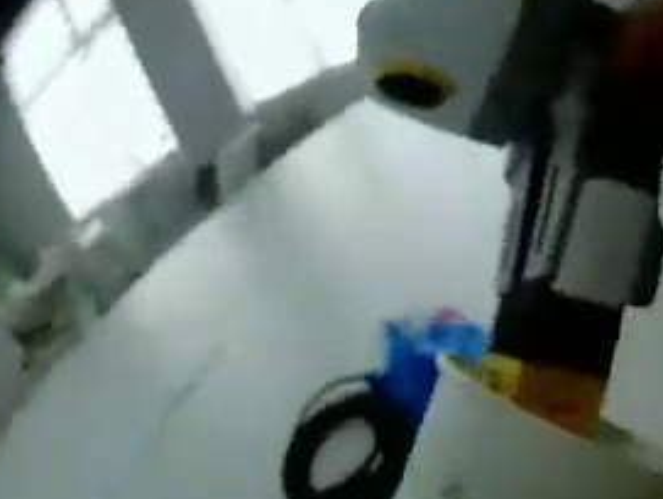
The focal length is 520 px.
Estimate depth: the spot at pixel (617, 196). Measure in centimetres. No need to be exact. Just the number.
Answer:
11
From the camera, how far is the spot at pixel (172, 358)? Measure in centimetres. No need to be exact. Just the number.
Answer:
67
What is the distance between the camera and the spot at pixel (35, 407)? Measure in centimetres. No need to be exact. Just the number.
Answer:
86
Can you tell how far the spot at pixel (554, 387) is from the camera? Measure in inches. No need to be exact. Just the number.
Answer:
5
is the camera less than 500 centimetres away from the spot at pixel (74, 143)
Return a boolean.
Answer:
true
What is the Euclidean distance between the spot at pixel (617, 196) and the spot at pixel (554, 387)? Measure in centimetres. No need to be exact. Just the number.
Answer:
5
